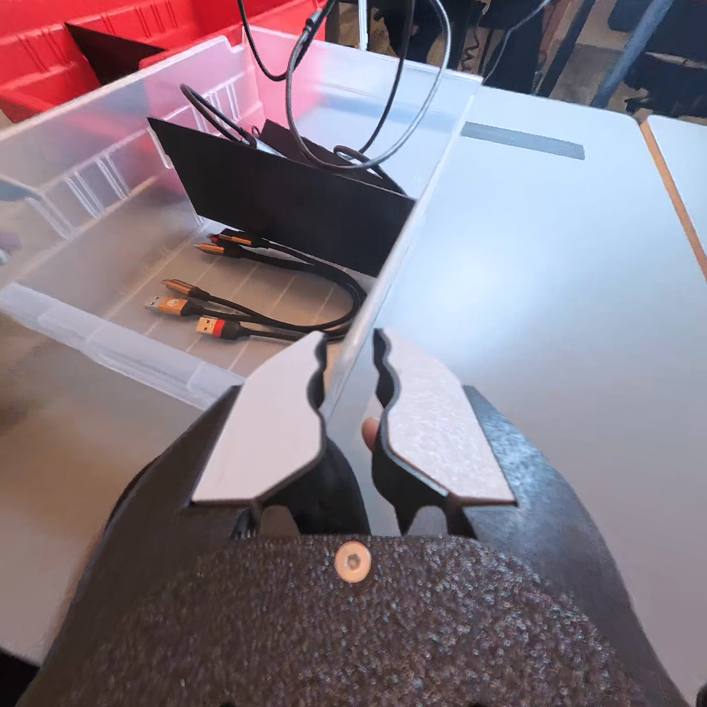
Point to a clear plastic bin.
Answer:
[95,336]

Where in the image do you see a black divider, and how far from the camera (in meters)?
(287, 199), 0.206 meters

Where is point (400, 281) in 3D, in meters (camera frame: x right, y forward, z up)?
(0.041, 0.257, 0.062)

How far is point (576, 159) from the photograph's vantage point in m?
0.384

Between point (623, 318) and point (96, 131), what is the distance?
0.404m

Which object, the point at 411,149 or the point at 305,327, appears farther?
the point at 411,149

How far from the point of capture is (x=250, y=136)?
215mm

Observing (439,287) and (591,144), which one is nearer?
(439,287)

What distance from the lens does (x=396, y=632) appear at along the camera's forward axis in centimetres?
4.2

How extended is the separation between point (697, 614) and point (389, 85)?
1.395 feet

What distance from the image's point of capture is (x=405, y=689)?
3.8 cm

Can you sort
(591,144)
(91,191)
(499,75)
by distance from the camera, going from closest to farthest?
(91,191) < (591,144) < (499,75)

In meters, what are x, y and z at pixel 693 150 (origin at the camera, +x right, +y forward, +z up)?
(0.471, 0.410, 0.281)

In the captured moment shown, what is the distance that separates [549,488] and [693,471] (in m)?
0.217

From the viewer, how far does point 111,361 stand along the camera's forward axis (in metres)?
0.151

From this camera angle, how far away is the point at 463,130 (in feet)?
1.335

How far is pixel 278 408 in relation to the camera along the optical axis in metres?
0.086

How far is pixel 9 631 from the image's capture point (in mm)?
132

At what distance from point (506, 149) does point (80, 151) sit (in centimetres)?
44.3
